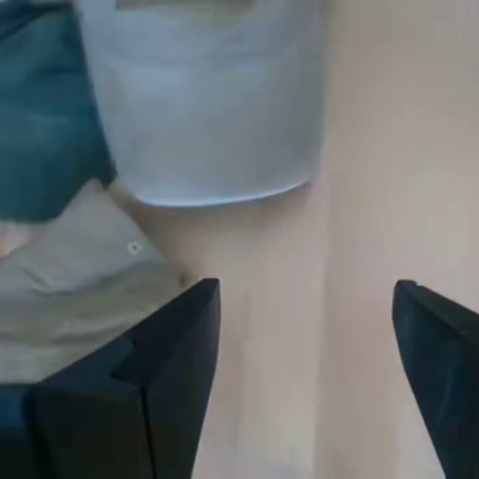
Relative to the gripper, the hat at (20, 148) is on the left.
The fabric at (204, 65) lies to the gripper's left.
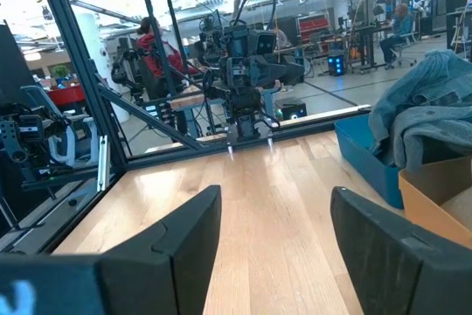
Relative to the gripper, the blue bin at (368, 162) is on the right.
The fabric at (443, 109) lies to the gripper's right.
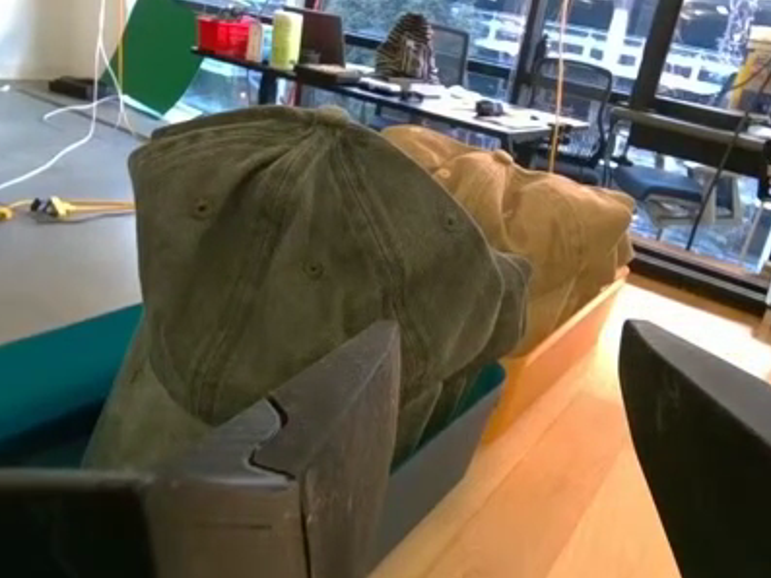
Relative to the gripper, the hat at (307, 239) is on the left.
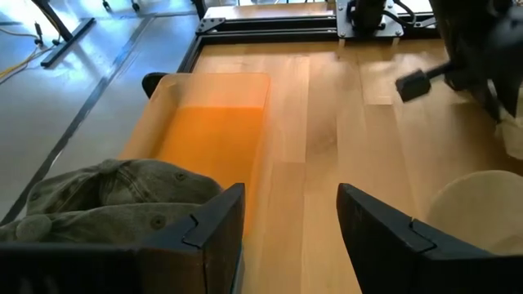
Relative to the gripper, the orange bin at (198, 131) is on the left.
